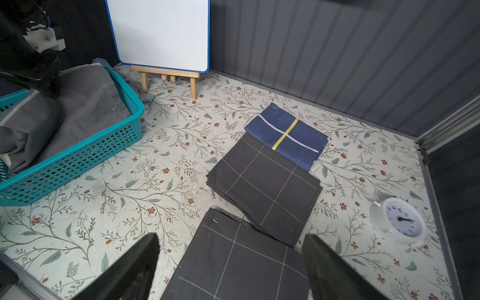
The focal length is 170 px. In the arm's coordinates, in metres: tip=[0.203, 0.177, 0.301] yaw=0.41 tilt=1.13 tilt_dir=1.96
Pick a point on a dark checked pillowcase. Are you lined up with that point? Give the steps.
Dark checked pillowcase: at (254, 177)
Spot straight below the gripper: (227, 274)
Offset right in the picture ≈ 0.063 m
Offset up in the picture ≈ 0.184 m
Picture right, in the arm's axes = (cos(yaw), sin(yaw)) = (cos(0.41), sin(0.41)) = (0.917, 0.399)
Picture up, in the arm's axes = (-sin(yaw), cos(yaw)) = (-0.399, 0.917)
Move = offset right * picture right + offset up * picture up = 0.063 * (0.917, 0.399) + 0.184 * (-0.399, 0.917) = (-0.016, 0.194) m
Target = tip + move = (0.203, 0.177) + (-0.016, 0.194) = (0.187, 0.371) m
Length of the move = sqrt((-0.016)^2 + 0.194^2) = 0.195 m
Lined up (within 0.02 m)? 0.195 >= 0.02, so no
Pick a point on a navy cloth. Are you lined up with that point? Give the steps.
Navy cloth: at (299, 154)
Spot straight below the gripper: (227, 274)
Offset right in the picture ≈ 0.189 m
Offset up in the picture ≈ 0.250 m
Picture right, in the arm's axes = (cos(yaw), sin(yaw)) = (cos(0.41), sin(0.41)) = (0.917, 0.399)
Picture up, in the arm's axes = (-sin(yaw), cos(yaw)) = (-0.399, 0.917)
Move = offset right * picture right + offset up * picture up = 0.189 * (0.917, 0.399) + 0.250 * (-0.399, 0.917) = (0.074, 0.305) m
Target = tip + move = (0.203, 0.177) + (0.074, 0.305) = (0.277, 0.482) m
Length of the move = sqrt(0.074^2 + 0.305^2) = 0.314 m
Lined up (within 0.02 m)? 0.314 >= 0.02, so no
